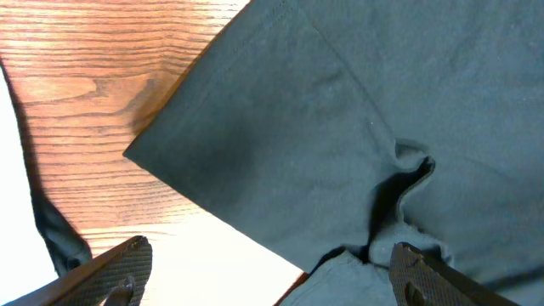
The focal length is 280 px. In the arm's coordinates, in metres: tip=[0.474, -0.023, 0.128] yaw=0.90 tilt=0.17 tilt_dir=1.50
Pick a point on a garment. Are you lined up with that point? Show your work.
Garment: pixel (344, 131)
Where the gripper would land: (248, 136)
Gap right in the image: about 0.080 m
Gap up in the image: about 0.002 m
Image right, in the arm's axes = (cos(yaw), sin(yaw)) = (cos(0.90), sin(0.90)) = (0.622, 0.783)
Image up, in the arm's axes = (-sin(yaw), cos(yaw)) = (-0.783, 0.622)
Move = gap right * image right + gap up * image up = 0.080 * (0.622, 0.783) + 0.002 * (-0.783, 0.622) = (0.048, 0.064) m
Goal = tip + move = (0.474, -0.023) + (0.048, 0.064) = (0.522, 0.041) m
Length of the move = sqrt(0.048^2 + 0.064^2) = 0.080 m
Lined up (within 0.02 m)? 0.080 >= 0.02, so no
